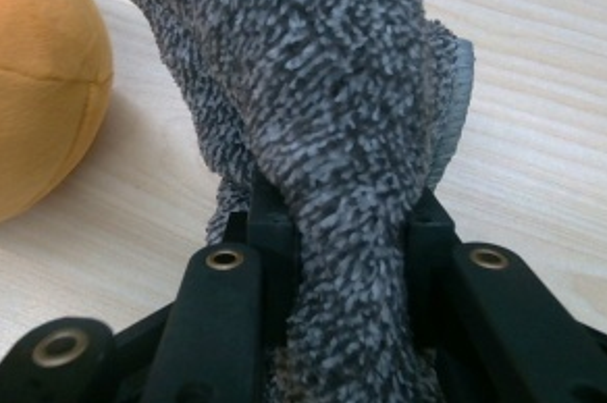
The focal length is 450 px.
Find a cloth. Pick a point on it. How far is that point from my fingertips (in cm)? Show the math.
Where the fingertips would meet: at (326, 184), depth ≈ 11.2 cm
Cloth: at (308, 96), depth ≈ 7.3 cm
Forward = object depth − fingertip depth = 7.3 − 11.2 = -3.9 cm
Right of the fingertips ≈ -0.6 cm
Down from the fingertips ≈ -1.6 cm
Distance = √(forward² + right² + down²) = √((-3.9)² + (-0.6)² + (-1.6)²) = 4.3 cm
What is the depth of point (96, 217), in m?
0.18
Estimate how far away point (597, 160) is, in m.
0.18
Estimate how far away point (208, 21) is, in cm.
7.6
